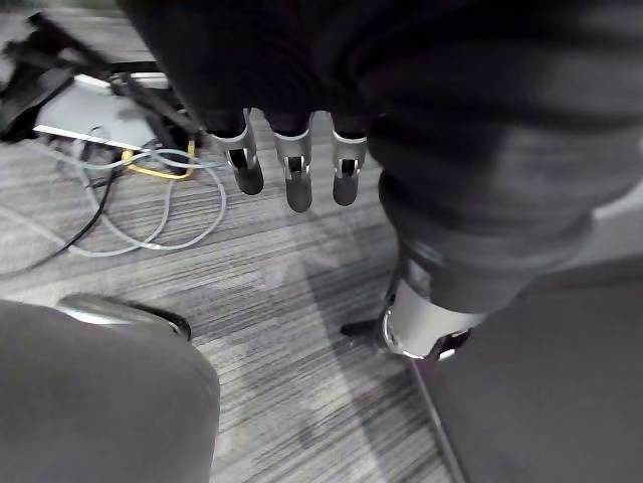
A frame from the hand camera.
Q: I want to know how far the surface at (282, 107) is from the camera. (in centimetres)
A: 8.2 centimetres
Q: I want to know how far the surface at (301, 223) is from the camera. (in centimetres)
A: 63.2 centimetres
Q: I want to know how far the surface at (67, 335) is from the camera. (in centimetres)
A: 15.6 centimetres
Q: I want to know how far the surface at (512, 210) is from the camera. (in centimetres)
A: 5.5 centimetres
